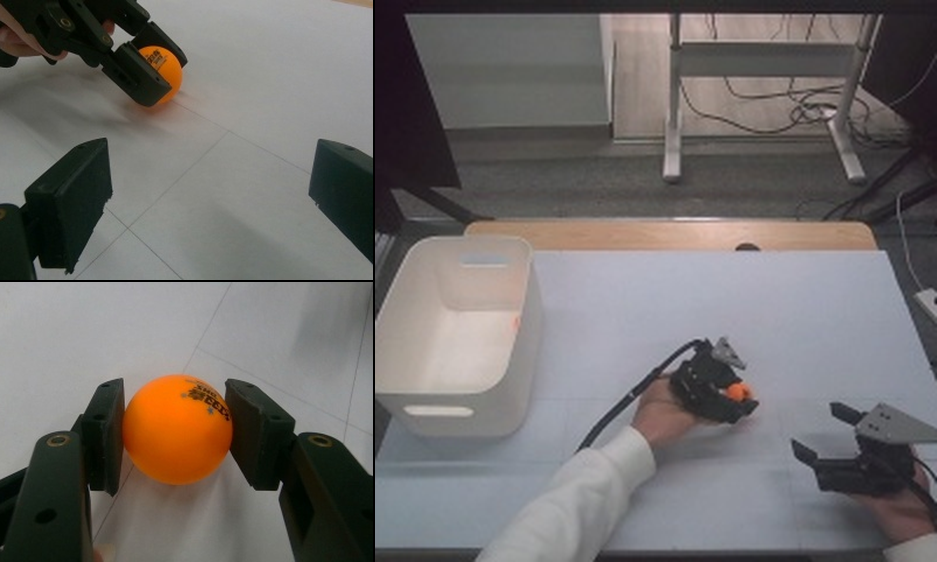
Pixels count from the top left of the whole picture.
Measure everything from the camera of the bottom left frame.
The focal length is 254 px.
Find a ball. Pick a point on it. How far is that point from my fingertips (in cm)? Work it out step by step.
Where the fingertips would meet: pixel (169, 411), depth ≈ 10.8 cm
Ball: pixel (176, 432), depth ≈ 8.2 cm
Forward = object depth - fingertip depth = 8.2 - 10.8 = -2.6 cm
Right of the fingertips ≈ 0.1 cm
Down from the fingertips ≈ 0.8 cm
Total distance = √(forward² + right² + down²) = √((-2.6)² + 0.1² + 0.8²) = 2.7 cm
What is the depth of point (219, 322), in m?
0.153
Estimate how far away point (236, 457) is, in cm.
10.0
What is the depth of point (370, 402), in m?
0.146
